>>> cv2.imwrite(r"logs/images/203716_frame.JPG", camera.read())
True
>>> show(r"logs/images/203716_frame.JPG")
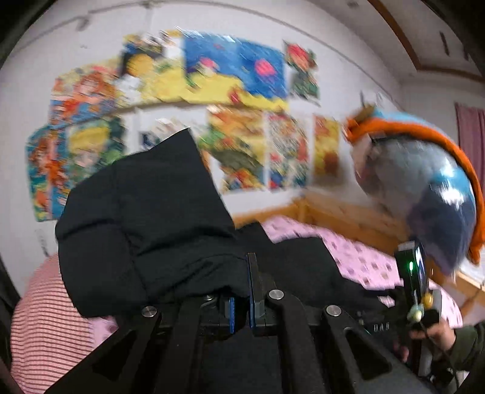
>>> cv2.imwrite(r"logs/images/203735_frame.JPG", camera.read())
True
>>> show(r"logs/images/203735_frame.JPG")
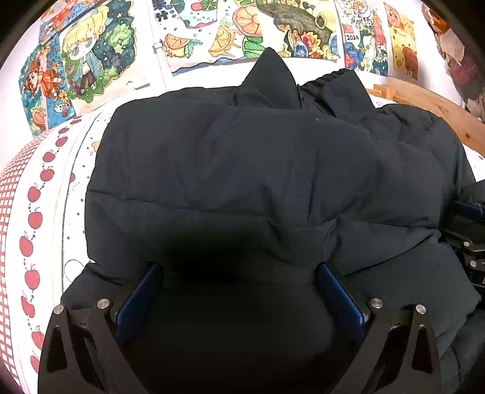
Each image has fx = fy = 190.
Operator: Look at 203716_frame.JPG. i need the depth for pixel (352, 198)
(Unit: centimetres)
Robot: 74.2
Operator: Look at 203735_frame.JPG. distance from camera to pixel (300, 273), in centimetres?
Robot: 10.6
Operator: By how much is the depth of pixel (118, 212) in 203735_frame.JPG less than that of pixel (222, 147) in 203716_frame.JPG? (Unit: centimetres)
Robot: 59.5
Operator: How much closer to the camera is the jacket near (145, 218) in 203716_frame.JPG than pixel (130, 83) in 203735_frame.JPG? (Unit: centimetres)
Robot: 18.0
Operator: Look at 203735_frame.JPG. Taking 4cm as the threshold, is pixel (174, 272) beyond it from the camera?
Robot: Yep
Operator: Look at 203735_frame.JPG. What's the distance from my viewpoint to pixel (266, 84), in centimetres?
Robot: 19.0
